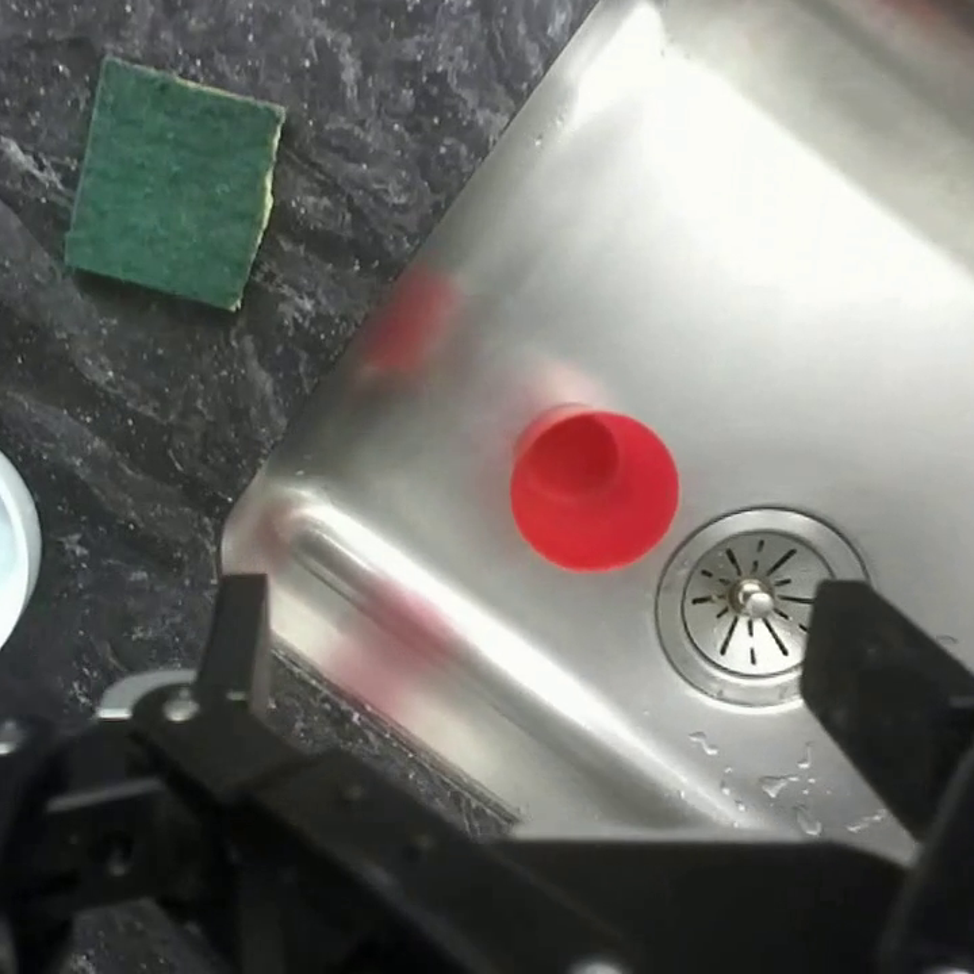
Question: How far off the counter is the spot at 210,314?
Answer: It's 0 mm up.

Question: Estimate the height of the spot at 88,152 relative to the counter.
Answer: It's 17 mm up.

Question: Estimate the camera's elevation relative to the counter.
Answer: It's 397 mm up.

